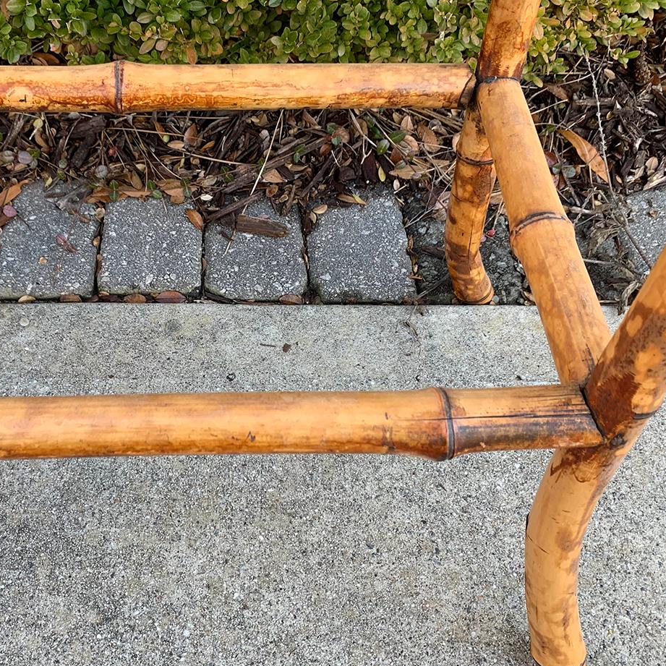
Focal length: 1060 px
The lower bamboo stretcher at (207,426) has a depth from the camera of 22.8 inches.
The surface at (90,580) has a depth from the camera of 29.2 inches.
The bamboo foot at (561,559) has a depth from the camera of 25.5 inches.
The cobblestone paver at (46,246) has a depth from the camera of 38.3 inches.
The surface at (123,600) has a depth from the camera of 28.8 inches.
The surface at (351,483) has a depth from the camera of 31.4 inches.
